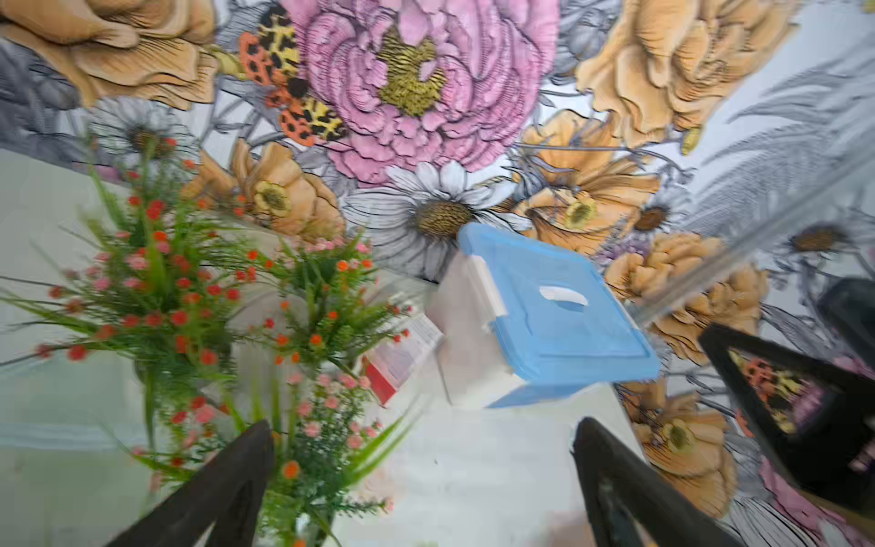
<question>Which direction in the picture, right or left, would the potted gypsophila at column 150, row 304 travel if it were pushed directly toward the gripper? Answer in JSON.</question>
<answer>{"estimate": "right"}</answer>
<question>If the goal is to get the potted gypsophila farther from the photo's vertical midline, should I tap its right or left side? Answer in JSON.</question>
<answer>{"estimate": "right"}</answer>
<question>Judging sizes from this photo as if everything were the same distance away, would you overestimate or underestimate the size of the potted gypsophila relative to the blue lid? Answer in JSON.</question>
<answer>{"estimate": "overestimate"}</answer>
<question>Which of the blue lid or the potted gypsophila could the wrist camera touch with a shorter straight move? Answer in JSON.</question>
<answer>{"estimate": "the potted gypsophila"}</answer>
